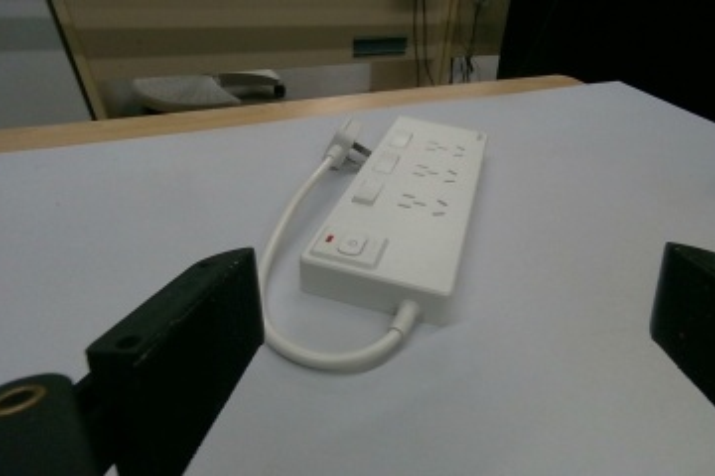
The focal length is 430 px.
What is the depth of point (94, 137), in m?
0.399
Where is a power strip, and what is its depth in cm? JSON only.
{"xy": [380, 258], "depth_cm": 24.2}
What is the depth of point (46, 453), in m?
0.047
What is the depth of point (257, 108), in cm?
48.8
